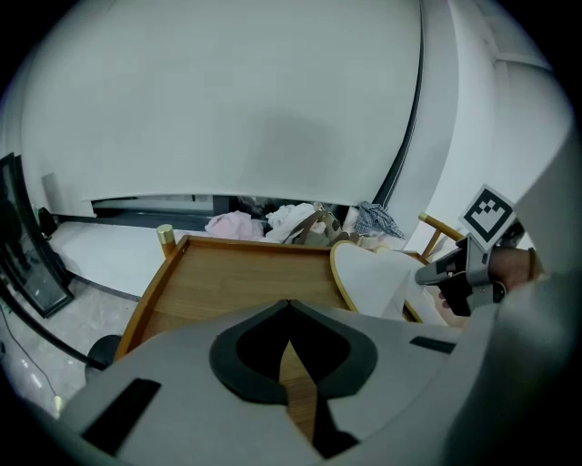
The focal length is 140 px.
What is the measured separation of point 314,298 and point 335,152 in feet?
1.965

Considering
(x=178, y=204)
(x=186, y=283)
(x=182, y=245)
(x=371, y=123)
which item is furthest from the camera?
(x=178, y=204)

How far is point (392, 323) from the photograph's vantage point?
0.061 m

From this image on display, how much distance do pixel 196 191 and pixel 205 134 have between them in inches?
8.85

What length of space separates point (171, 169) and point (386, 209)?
109.0cm

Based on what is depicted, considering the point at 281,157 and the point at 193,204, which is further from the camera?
the point at 193,204

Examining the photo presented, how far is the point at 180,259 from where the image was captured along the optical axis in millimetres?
171

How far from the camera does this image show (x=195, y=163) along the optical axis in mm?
426

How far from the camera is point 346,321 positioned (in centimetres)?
6.9

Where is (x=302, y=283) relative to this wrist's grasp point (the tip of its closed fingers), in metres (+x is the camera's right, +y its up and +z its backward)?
(0.014, -0.019, -0.084)

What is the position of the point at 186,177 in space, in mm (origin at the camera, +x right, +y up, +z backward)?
(-393, 226, -443)

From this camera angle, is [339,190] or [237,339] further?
[339,190]

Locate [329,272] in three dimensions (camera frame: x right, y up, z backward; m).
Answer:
(0.073, -0.065, -0.225)

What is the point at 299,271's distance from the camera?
0.700 ft

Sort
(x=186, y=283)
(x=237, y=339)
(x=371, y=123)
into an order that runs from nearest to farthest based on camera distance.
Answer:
1. (x=237, y=339)
2. (x=186, y=283)
3. (x=371, y=123)

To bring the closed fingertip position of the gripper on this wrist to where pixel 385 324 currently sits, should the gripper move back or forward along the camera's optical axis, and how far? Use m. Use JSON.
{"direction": "back", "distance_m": 0.048}

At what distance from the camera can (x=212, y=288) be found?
153 millimetres

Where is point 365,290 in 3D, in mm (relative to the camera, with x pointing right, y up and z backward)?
(119, -86, -185)

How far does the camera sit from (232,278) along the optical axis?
17.3 cm

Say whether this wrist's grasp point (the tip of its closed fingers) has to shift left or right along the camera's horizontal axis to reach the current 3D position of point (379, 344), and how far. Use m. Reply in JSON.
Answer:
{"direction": "right", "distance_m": 0.035}

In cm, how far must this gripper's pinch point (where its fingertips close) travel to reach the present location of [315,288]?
9.2

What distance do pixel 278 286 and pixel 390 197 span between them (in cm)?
84.5

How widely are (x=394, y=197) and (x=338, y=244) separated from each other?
0.686 m

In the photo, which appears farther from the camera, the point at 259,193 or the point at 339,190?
the point at 339,190

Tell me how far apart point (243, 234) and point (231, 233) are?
5.0 centimetres

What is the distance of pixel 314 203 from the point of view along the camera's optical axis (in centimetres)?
63.6

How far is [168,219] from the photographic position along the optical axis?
615 mm
